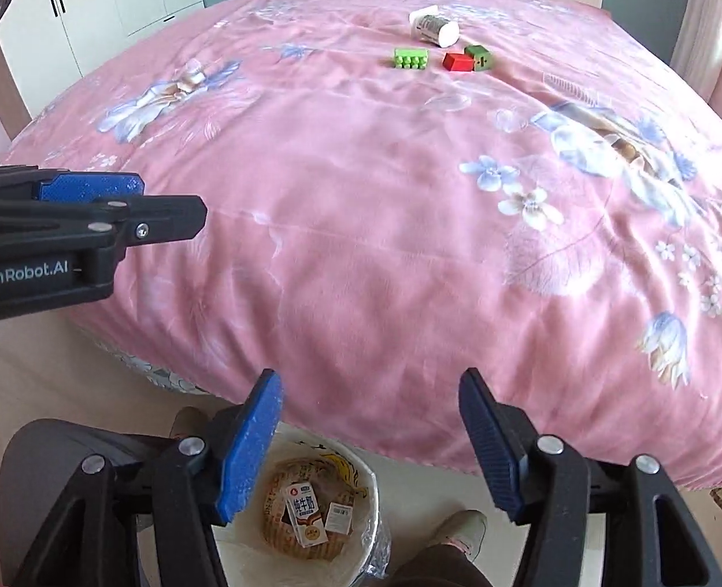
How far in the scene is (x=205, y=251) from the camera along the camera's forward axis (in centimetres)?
23.8

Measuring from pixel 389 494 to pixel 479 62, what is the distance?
29.23 inches

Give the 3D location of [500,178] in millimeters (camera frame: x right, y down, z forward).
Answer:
(104, -86, 241)

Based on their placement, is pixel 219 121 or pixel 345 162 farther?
pixel 219 121

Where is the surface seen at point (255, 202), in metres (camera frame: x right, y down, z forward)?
(-0.077, -0.065, 0.243)

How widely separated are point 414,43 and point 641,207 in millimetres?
435

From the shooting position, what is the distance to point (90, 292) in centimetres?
7.5

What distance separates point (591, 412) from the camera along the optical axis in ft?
0.58

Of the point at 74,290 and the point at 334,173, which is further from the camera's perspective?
the point at 334,173

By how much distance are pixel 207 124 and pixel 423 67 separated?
0.29m

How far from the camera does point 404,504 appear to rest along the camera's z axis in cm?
58.3

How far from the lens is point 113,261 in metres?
0.08

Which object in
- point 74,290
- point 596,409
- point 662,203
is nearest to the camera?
point 74,290

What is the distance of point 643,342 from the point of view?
6.78 inches

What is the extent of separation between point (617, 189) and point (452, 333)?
8.44 inches

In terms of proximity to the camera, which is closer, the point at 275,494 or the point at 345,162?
the point at 345,162

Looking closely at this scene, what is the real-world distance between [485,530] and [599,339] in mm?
525

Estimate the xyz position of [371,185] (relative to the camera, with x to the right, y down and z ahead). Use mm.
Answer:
(7, -76, 243)

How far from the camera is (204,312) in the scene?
0.24 metres

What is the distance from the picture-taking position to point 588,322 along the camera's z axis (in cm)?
18.5

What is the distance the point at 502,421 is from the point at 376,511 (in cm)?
32.6

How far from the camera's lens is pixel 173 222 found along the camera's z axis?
0.409 feet

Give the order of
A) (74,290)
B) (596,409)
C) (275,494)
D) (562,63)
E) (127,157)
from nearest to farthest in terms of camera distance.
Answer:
(74,290), (596,409), (127,157), (562,63), (275,494)
